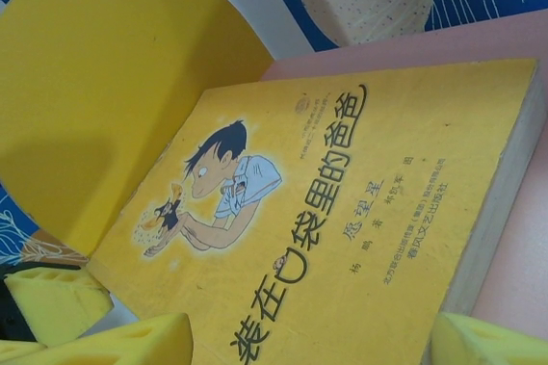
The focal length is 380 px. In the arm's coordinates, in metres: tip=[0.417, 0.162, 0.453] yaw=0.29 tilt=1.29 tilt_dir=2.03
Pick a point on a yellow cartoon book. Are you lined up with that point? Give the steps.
Yellow cartoon book: at (313, 215)
Spot straight below the gripper: (341, 354)
Offset right in the image ≈ -0.007 m
Offset up in the image ≈ 0.053 m
Image right, in the arm's axes = (cos(yaw), sin(yaw)) = (cos(0.29), sin(0.29)) = (0.958, 0.286)
Image up, in the arm's axes = (-sin(yaw), cos(yaw)) = (-0.286, 0.958)
Move = offset right × image right + offset up × image up = -0.007 × (0.958, 0.286) + 0.053 × (-0.286, 0.958) = (-0.022, 0.049) m
Target = tip + move = (0.417, 0.162) + (-0.022, 0.049) = (0.395, 0.211) m
Distance to move = √((-0.022)² + 0.049²) = 0.054 m
Lined up (within 0.02 m)? 0.054 ≥ 0.02, so no
